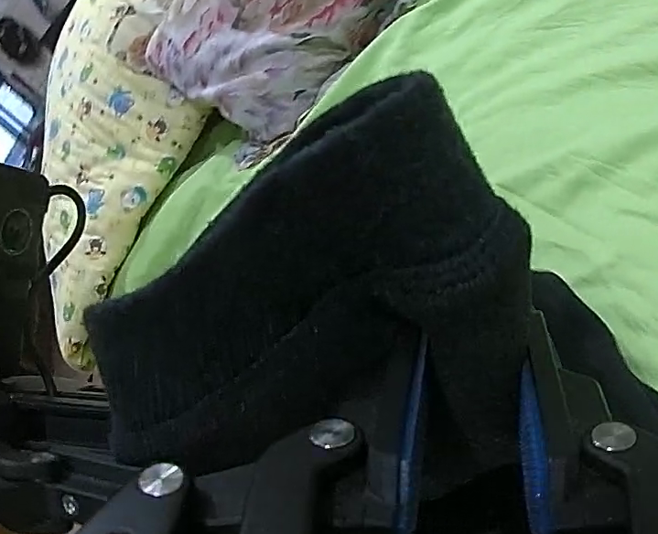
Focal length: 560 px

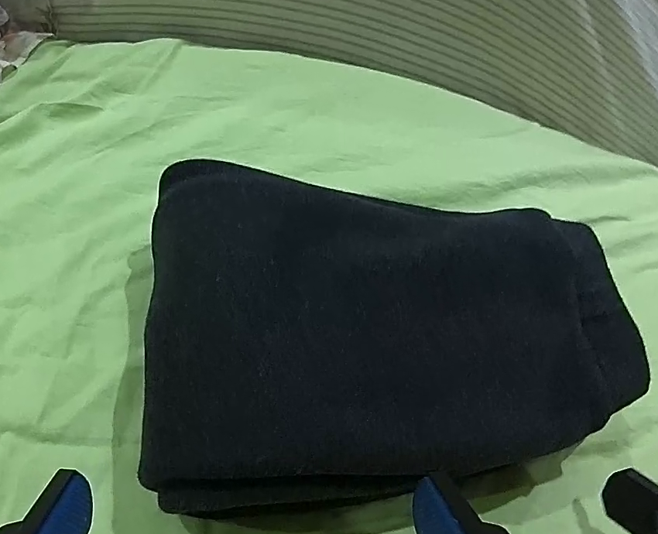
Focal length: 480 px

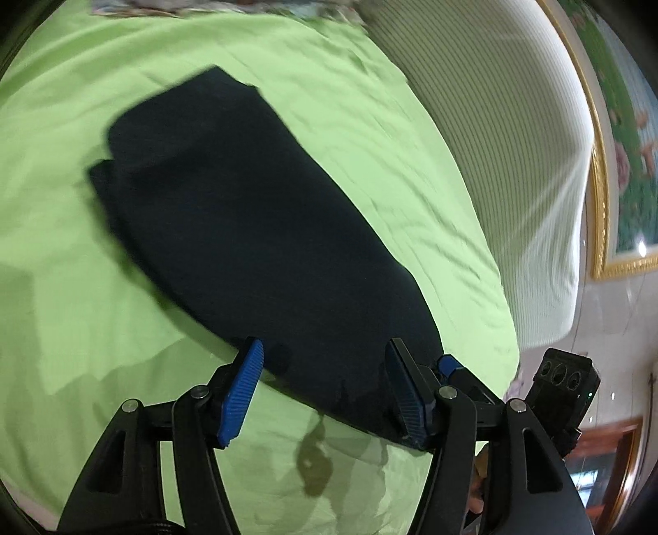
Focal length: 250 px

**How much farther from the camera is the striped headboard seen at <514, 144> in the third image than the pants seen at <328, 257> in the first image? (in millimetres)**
225 mm

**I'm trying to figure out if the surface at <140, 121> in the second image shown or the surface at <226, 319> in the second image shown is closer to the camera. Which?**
the surface at <226, 319> in the second image shown

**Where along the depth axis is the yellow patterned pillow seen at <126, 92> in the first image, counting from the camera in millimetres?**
approx. 627 mm

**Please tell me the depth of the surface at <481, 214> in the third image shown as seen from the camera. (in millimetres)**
approx. 490 mm

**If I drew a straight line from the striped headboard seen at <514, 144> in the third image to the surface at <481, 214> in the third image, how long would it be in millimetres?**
approx. 191 mm

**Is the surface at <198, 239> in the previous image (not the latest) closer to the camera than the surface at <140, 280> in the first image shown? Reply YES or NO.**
YES

